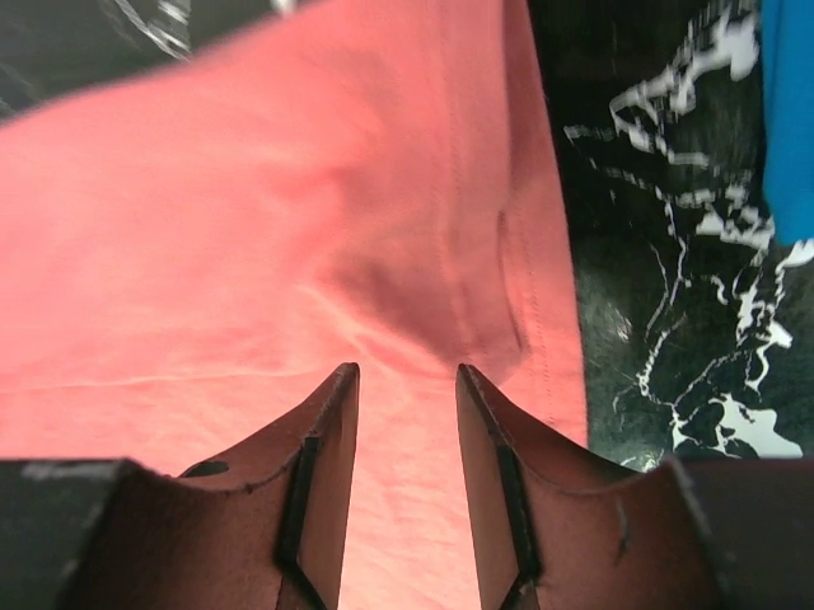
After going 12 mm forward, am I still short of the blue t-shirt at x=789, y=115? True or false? True.
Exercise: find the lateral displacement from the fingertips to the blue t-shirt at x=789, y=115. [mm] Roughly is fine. Estimate: 91 mm right.
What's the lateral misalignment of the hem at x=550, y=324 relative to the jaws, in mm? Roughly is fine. Just about 50 mm right.
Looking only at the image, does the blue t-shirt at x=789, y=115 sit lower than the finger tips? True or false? False.
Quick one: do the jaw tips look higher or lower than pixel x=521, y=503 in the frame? In the frame, the jaw tips appear higher than pixel x=521, y=503.
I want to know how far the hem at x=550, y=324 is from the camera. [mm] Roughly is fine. It's about 176 mm away.
